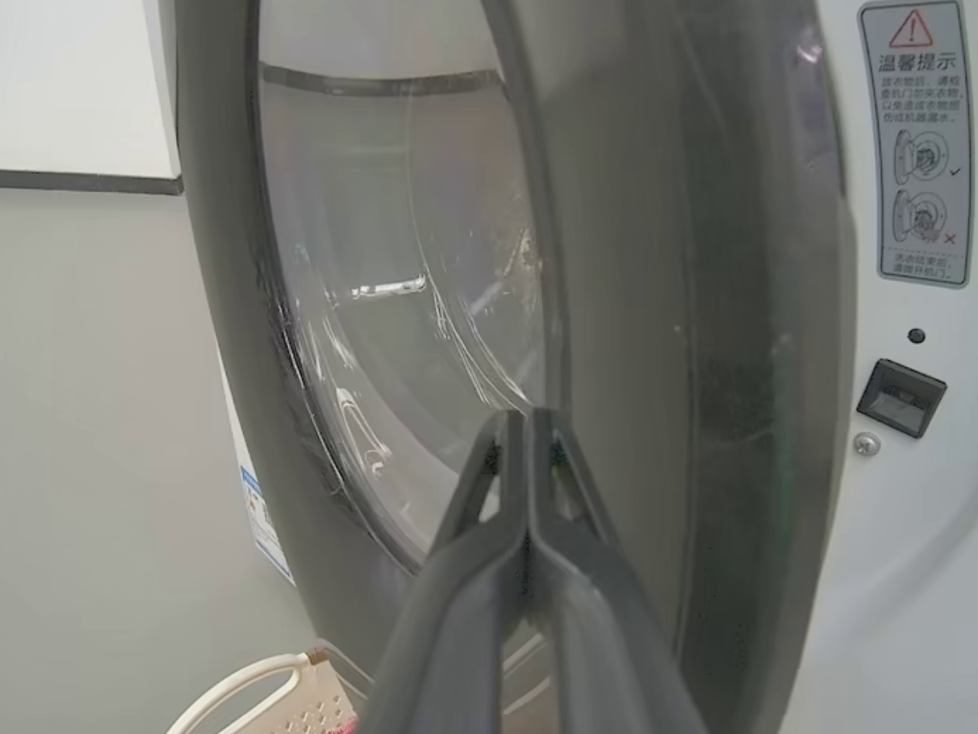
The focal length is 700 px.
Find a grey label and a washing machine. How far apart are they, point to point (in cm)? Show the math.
Grey label: pixel (915, 38), depth ~ 19.0 cm
Washing machine: pixel (964, 158), depth ~ 19.1 cm
Gap across the image ~ 3.6 cm
Depth gap = 19.1 - 19.0 = 0.1 cm
Distance = sqrt(gap across the image**2 + depth gap**2) = sqrt(3.6**2 + 0.1**2) = 3.6 cm
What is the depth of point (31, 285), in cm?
119.1
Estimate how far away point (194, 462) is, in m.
0.86
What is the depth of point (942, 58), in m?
0.19
